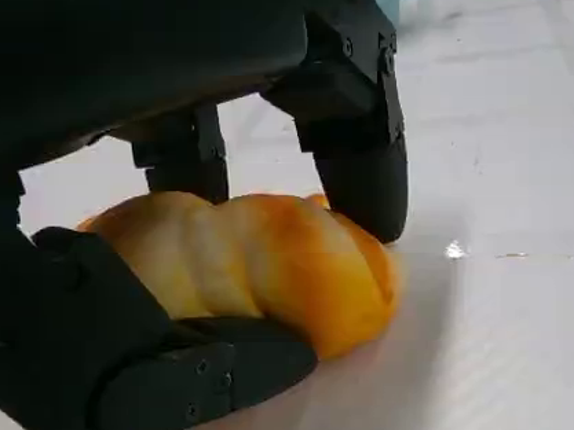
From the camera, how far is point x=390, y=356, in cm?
15.4 cm

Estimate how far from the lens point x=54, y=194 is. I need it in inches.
12.1 in

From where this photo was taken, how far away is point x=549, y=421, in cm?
12.5 cm

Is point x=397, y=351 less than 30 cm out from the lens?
yes

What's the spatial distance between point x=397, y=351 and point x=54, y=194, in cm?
22.7 cm

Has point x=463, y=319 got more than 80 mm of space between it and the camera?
yes

